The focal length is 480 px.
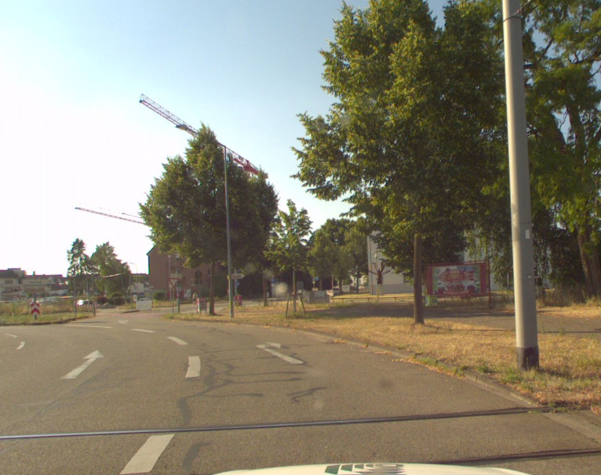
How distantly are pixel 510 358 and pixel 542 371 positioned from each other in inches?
50.7

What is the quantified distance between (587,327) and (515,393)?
926cm

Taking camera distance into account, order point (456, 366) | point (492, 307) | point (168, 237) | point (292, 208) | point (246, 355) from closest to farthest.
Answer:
point (456, 366) → point (246, 355) → point (492, 307) → point (292, 208) → point (168, 237)

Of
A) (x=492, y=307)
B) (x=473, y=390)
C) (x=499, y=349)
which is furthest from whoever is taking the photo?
(x=492, y=307)

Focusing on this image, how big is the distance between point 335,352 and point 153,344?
21.8ft

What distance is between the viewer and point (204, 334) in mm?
18627

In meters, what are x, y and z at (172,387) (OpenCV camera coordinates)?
(-2.03, 2.41, 7.93)

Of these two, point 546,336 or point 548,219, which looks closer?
point 546,336

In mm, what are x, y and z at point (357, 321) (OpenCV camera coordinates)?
(2595, 3703, 21146)

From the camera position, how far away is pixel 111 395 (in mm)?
7595

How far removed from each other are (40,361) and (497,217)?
2347 centimetres

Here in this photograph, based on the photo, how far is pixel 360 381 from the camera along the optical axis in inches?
301

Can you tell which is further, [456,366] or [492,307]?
[492,307]

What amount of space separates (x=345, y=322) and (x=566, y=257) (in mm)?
16537

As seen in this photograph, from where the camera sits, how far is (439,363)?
8529 millimetres

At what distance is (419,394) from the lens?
651 cm

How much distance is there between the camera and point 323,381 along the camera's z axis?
7877mm

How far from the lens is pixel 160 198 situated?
98.0ft

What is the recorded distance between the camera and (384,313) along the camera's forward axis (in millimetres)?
25461

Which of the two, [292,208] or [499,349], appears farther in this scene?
[292,208]

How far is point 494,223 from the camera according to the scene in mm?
26564

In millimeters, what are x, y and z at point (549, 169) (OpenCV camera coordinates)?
(7888, -2108, 14596)

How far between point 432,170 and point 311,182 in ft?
19.7
